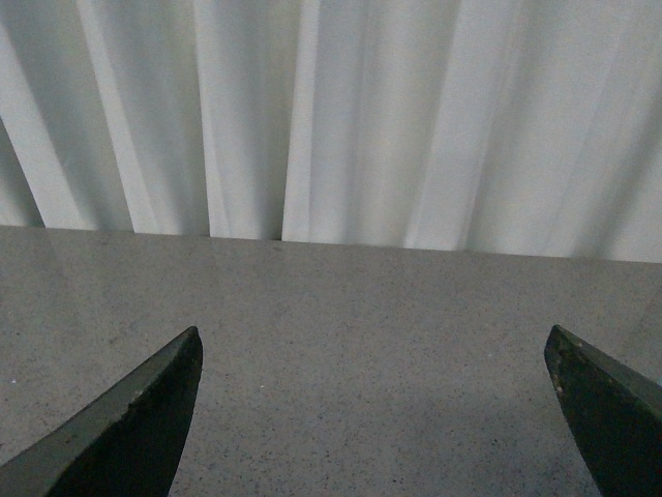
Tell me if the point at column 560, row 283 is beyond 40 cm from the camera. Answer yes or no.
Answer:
yes
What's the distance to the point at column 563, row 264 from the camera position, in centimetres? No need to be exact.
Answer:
I'd estimate 65 cm.
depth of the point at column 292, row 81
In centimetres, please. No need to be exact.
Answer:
Roughly 56 cm from the viewpoint.
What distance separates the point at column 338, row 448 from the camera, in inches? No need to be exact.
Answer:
Around 14 in.
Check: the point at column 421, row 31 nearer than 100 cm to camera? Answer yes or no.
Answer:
yes
